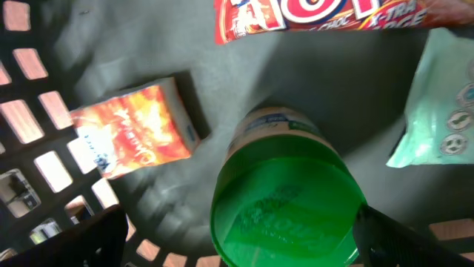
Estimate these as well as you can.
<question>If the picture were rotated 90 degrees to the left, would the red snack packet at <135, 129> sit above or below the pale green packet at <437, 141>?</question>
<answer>below</answer>
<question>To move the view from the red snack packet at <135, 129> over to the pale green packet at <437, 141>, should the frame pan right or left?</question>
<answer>right</answer>
